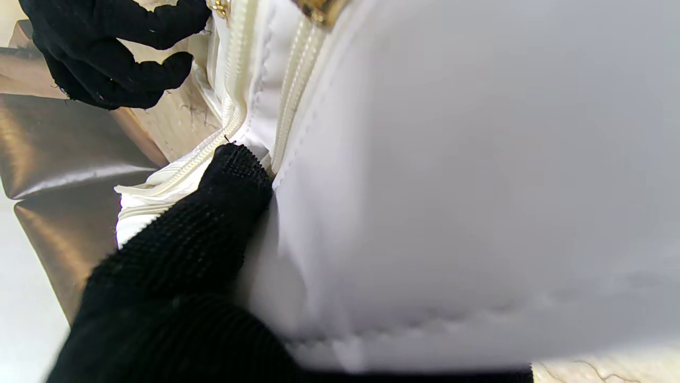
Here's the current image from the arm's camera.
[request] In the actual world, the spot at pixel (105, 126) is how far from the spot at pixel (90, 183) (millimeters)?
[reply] 151 millimeters
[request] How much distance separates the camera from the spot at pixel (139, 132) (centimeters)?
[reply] 57.4 centimeters
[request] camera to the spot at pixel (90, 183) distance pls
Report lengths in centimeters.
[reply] 45.6 centimeters
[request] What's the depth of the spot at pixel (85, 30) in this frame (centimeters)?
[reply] 18.6 centimeters
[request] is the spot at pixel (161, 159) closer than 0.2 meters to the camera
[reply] nope
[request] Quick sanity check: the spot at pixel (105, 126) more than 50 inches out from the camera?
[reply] nope
